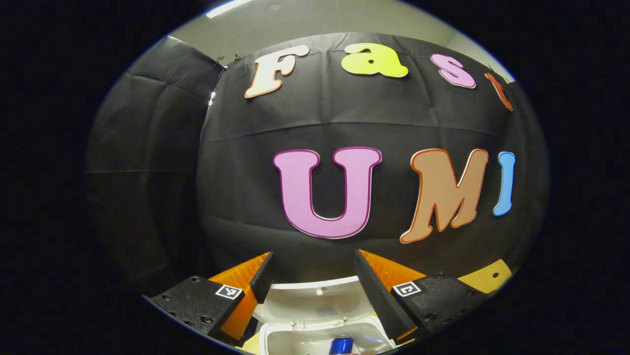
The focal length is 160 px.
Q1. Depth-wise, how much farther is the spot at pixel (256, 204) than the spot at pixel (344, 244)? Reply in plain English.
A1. From the viewpoint, the spot at pixel (256, 204) is farther than the spot at pixel (344, 244) by approximately 6.5 centimeters.

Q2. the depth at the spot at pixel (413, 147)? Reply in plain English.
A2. Along the camera's viewing axis, the spot at pixel (413, 147) is 33.4 centimeters out.

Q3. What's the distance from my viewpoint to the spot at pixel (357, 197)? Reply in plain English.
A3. The spot at pixel (357, 197) has a depth from the camera of 38.7 centimeters.

